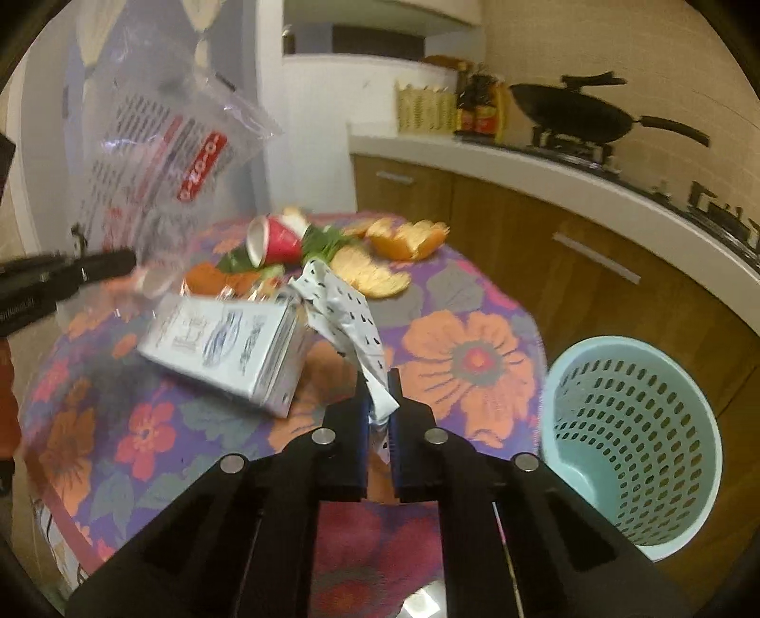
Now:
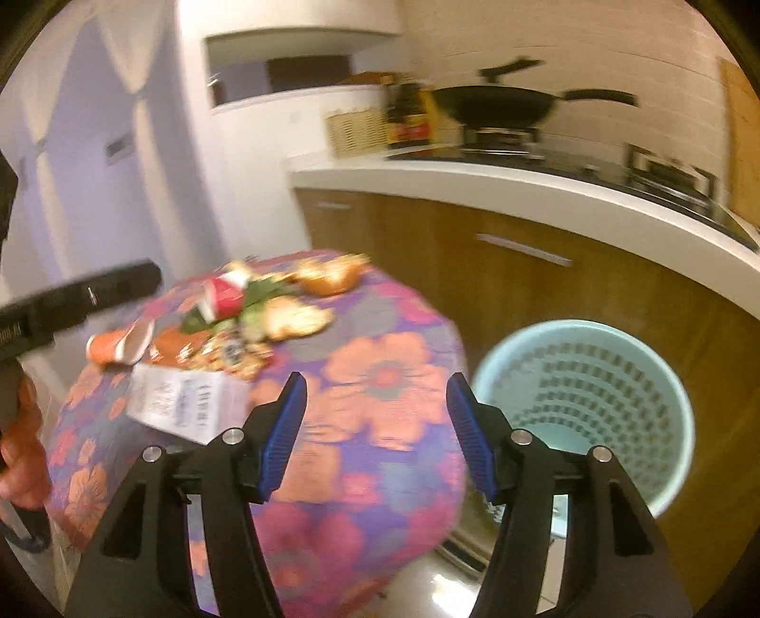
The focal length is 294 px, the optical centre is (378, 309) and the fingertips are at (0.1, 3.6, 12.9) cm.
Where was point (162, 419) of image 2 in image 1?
[187, 359]
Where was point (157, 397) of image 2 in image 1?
[185, 336]
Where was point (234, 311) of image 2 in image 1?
[291, 256]
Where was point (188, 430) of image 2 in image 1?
[222, 372]
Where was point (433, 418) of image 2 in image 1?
[521, 413]
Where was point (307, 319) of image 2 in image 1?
[377, 280]
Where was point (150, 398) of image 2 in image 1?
[174, 336]
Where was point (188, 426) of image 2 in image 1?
[223, 368]
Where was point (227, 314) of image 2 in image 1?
[281, 258]
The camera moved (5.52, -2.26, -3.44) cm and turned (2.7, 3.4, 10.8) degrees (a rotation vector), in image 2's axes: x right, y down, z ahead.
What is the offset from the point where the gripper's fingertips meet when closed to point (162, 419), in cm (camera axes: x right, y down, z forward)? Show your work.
In image 1: (187, 359)
Lens distortion: too large to triangulate
Depth by eye ≈ 17.3 cm
Right of the camera ≈ -17.1 cm
Down from the camera ≈ 8.7 cm
From the fingertips = (right, down, depth) - fingertips = (-17.1, 8.7, 17.3) - (0.1, 3.6, 12.9) = (-17.2, 5.1, 4.4) cm
Is that point where the fingertips would close? no
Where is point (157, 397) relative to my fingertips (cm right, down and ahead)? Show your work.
In image 1: (185, 336)
Lens distortion: too large to triangulate
Depth by eye ≈ 18.5 cm
Right of the camera ≈ -18.3 cm
Down from the camera ≈ 7.3 cm
From the fingertips = (right, down, depth) - fingertips = (-18.3, 7.3, 18.5) - (0.1, 3.6, 12.9) = (-18.4, 3.7, 5.6) cm
Is that point where the fingertips would close? no
